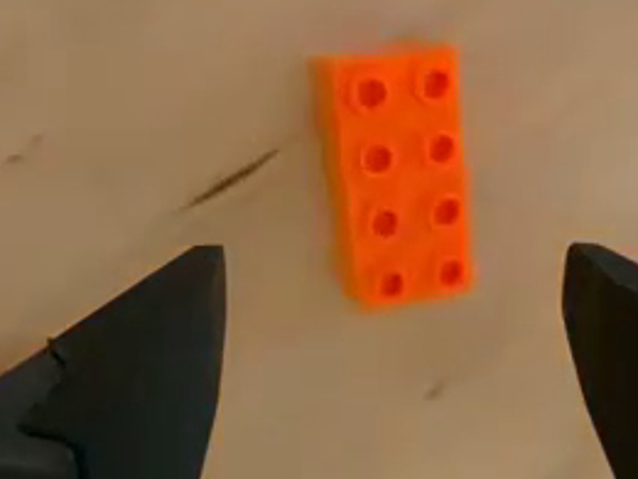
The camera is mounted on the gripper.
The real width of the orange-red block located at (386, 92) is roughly 0.037 m.
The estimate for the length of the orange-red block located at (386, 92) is 0.069 m.
